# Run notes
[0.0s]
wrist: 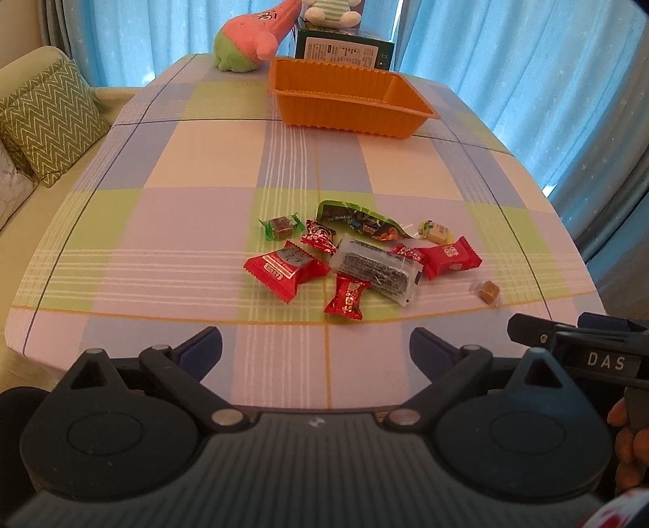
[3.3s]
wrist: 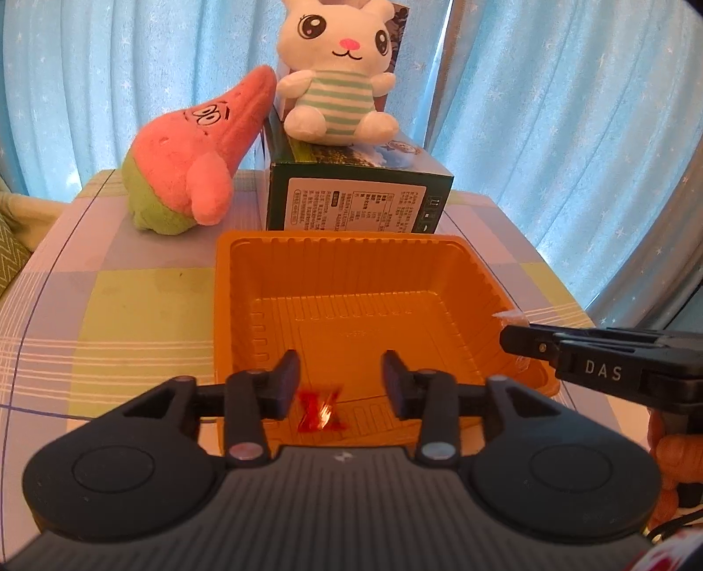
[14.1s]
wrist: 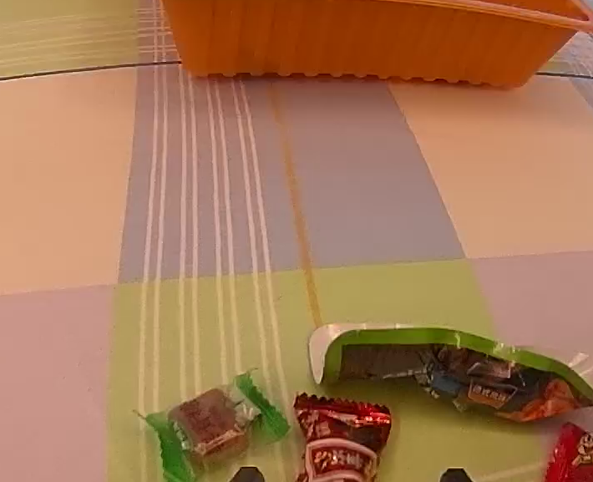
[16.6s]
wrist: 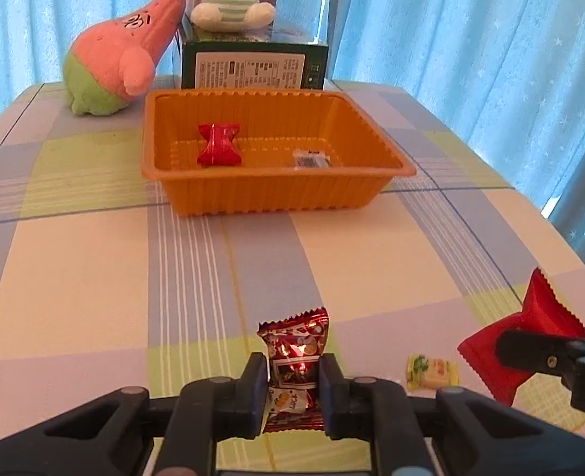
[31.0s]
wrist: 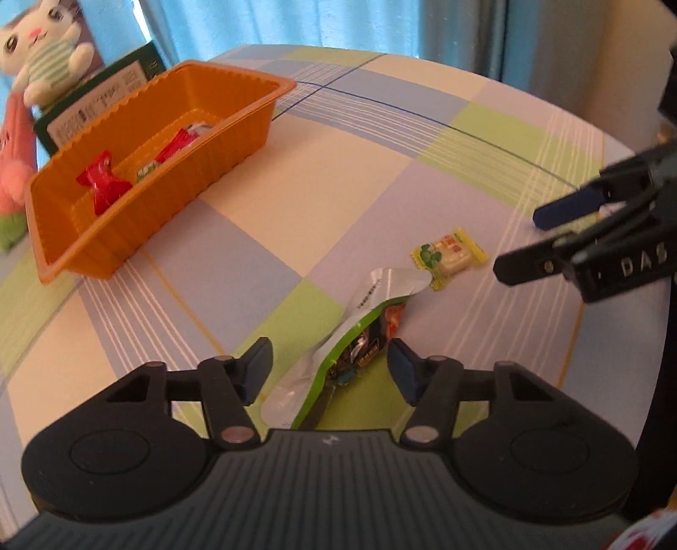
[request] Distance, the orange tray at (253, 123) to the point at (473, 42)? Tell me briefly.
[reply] That's roughly 113.4 cm.
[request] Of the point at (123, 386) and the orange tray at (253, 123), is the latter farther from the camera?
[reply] Yes.
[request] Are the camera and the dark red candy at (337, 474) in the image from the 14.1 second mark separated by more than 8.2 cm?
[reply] Yes.
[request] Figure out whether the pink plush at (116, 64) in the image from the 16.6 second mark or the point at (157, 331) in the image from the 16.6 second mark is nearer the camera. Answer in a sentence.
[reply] The point at (157, 331) in the image from the 16.6 second mark is closer to the camera.
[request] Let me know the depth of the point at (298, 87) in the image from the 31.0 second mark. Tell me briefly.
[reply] Roughly 36.7 cm.
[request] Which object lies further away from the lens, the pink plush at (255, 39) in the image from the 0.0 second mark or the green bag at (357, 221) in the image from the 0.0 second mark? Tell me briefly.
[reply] The pink plush, by depth.
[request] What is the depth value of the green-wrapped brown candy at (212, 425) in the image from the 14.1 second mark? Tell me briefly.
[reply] I'd estimate 18.2 cm.
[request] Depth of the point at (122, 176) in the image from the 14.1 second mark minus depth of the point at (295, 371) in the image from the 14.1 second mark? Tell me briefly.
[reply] By about 6.8 cm.
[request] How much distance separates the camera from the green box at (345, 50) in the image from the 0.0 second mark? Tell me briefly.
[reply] About 51.6 cm from the camera.
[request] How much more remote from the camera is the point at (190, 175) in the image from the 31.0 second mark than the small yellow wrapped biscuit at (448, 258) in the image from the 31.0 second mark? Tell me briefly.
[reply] Just about 5.3 cm.
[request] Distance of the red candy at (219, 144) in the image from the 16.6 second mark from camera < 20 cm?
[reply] No.
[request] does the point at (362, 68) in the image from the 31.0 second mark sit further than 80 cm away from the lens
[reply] No.
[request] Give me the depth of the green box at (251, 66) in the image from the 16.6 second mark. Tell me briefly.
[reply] It's 51.4 cm away.
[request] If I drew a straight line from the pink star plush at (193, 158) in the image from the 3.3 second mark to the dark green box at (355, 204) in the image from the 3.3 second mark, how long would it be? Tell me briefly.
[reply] About 18.4 cm apart.
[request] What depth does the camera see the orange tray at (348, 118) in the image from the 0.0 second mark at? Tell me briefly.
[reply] Around 42.3 cm.
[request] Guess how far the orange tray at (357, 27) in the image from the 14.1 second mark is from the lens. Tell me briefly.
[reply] Roughly 31.8 cm from the viewpoint.
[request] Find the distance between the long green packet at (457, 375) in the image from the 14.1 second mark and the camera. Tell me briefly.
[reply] Estimated at 19.3 cm.
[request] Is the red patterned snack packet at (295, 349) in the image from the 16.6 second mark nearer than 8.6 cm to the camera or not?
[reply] No.
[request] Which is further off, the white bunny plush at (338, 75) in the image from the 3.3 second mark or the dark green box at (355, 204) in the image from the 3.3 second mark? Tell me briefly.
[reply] The dark green box, it's more distant.
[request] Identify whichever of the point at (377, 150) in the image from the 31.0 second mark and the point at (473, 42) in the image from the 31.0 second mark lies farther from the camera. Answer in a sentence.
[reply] The point at (473, 42) in the image from the 31.0 second mark lies farther out.
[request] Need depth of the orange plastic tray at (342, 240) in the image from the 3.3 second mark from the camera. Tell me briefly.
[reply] Around 31.8 cm.
